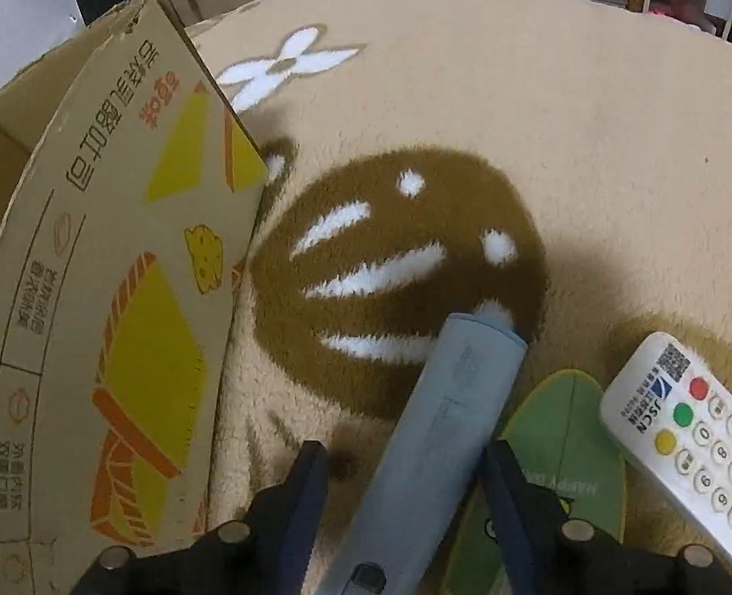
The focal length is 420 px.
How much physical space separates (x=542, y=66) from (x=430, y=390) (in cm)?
18.1

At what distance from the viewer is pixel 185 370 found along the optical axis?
0.137m

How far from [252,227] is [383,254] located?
0.064 m

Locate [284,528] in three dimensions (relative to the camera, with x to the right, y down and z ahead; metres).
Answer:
(-0.017, 0.046, 0.074)

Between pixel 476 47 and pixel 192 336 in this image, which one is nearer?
pixel 192 336

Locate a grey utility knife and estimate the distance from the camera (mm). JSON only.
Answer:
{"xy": [441, 458], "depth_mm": 108}

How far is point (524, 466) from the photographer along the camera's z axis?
113mm

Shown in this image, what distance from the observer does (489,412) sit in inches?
4.42

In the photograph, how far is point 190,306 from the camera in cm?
14.1

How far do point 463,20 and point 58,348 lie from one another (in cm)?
26.7

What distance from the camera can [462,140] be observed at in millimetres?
173

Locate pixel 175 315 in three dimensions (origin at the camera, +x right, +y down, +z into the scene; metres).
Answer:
(-0.065, 0.005, 0.133)

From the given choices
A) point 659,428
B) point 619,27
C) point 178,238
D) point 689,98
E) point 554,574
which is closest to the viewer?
point 554,574

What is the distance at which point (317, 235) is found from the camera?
171 mm

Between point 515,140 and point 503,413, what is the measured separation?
0.116m

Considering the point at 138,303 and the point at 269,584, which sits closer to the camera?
the point at 269,584

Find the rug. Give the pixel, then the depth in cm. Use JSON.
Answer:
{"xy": [576, 130], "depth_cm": 16.2}

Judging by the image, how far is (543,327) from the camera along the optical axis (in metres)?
0.133

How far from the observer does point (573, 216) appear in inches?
5.72
